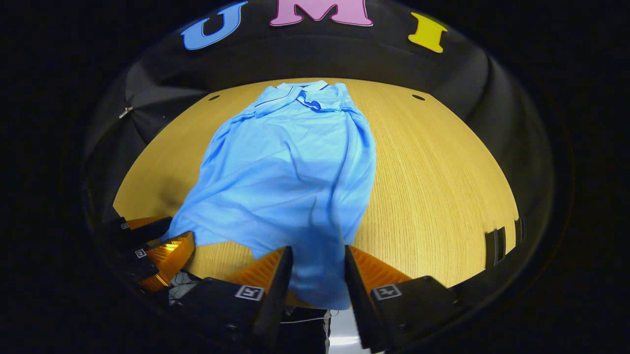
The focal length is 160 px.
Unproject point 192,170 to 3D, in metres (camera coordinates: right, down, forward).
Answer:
(-0.222, -0.021, 0.219)

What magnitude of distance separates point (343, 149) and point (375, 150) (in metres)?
0.054

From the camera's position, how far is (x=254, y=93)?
1.487 feet

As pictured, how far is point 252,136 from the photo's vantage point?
25.6 cm

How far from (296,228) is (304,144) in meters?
0.143

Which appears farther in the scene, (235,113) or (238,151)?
(235,113)

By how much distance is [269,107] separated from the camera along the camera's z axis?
30.1 cm

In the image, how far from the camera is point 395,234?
148 millimetres

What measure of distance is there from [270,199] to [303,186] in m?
0.042

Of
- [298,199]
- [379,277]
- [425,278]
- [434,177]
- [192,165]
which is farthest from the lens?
[192,165]

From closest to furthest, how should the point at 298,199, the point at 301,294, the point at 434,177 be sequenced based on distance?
the point at 301,294
the point at 298,199
the point at 434,177

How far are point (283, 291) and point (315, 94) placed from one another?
47.1 centimetres

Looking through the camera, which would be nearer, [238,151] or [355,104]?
[238,151]

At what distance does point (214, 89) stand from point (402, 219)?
0.945 metres

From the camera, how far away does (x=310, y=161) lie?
0.696ft

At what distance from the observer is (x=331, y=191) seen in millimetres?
180

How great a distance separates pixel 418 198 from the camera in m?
0.175

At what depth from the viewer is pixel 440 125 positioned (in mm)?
308

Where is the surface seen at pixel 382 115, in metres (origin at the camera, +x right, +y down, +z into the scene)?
(0.154, -0.172, 0.315)

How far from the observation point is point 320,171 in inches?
7.88

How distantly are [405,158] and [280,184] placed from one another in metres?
0.195

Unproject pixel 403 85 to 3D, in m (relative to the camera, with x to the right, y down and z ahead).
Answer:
(0.399, -0.494, 0.513)

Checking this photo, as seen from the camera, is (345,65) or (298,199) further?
(345,65)
